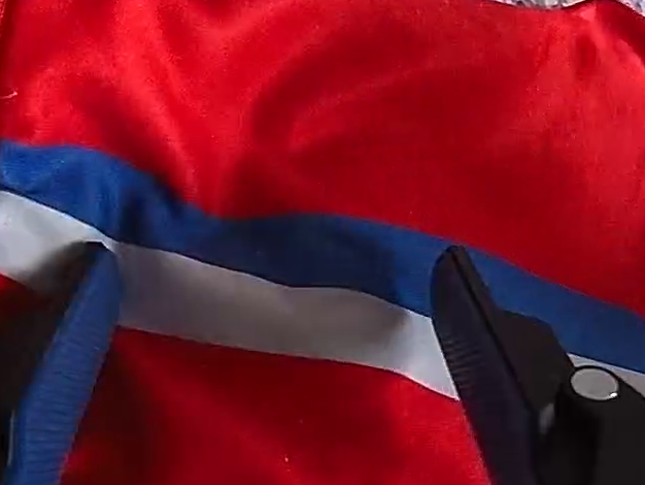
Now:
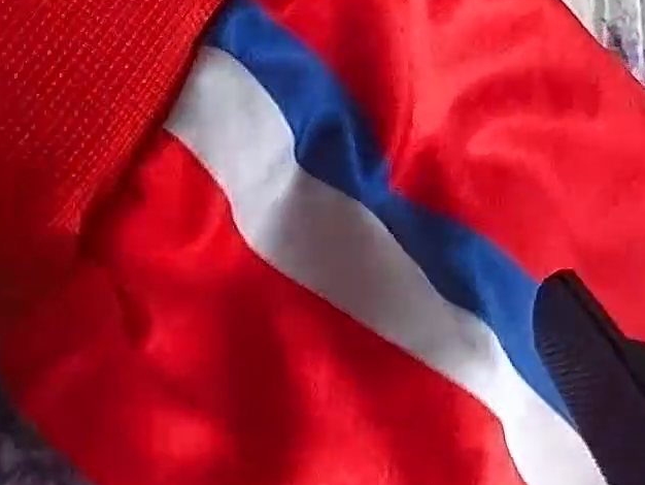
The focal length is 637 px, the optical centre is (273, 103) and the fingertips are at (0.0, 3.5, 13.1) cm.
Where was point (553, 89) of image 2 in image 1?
[362, 53]
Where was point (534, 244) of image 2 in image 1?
[404, 197]
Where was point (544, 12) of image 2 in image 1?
out of view
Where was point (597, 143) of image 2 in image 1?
[444, 76]
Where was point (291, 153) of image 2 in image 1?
[100, 237]
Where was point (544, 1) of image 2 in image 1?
out of view
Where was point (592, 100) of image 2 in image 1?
[412, 43]
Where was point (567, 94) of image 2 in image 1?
[380, 50]
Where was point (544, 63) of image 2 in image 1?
[335, 37]
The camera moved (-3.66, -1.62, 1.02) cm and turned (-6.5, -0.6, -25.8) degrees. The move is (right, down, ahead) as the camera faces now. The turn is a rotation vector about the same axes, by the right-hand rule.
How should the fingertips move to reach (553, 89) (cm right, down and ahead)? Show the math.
Match in image 1: (362, 53)
Lens distortion: too large to triangulate
Depth ≈ 14.3 cm
Right of the camera ≈ 6.7 cm
Down from the camera ≈ -0.3 cm
Offset = (right, down, depth) - fingertips = (6.7, -0.3, 14.3) - (0.0, 3.5, 13.1) = (6.7, -3.8, 1.2) cm
Between the fingers? no
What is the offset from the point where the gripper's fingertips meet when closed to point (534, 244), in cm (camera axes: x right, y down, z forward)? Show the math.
Match in image 1: (404, 197)
Lens distortion: too large to triangulate
Depth ≈ 13.7 cm
Right of the camera ≈ 6.1 cm
Down from the camera ≈ 3.3 cm
Offset = (right, down, depth) - fingertips = (6.1, 3.3, 13.7) - (0.0, 3.5, 13.1) = (6.1, -0.2, 0.6) cm
Between the fingers? no
